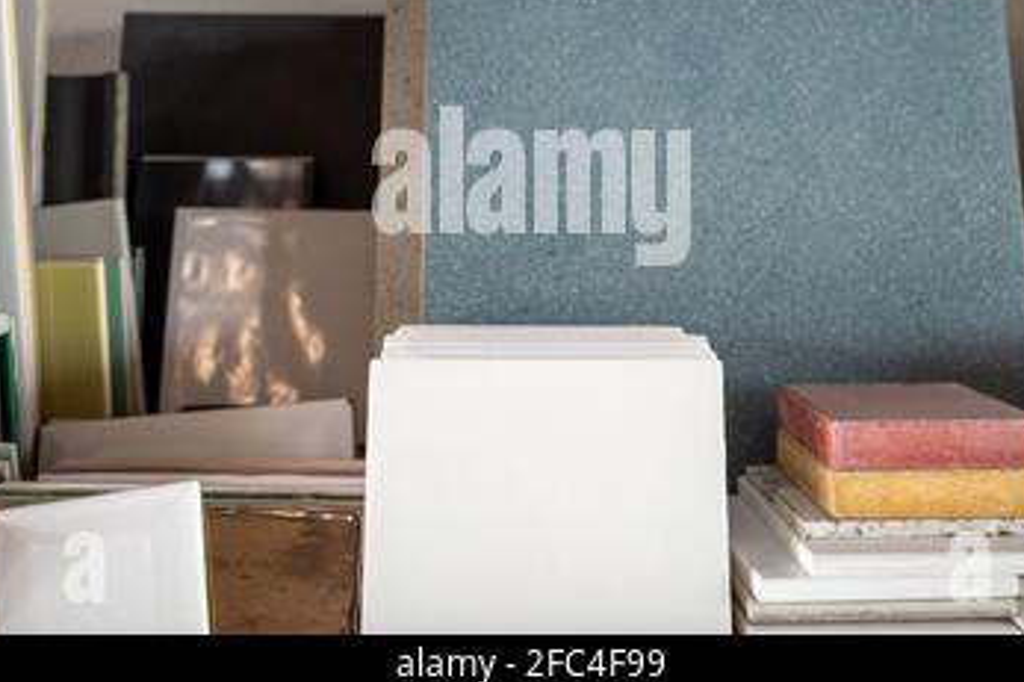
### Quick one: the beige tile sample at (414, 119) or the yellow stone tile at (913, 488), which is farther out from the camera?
beige tile sample

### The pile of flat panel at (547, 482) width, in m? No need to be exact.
0.14

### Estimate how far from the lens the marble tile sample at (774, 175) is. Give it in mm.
933

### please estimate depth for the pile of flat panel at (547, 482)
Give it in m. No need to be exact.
0.80

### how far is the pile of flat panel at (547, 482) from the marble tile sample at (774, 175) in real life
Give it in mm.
212

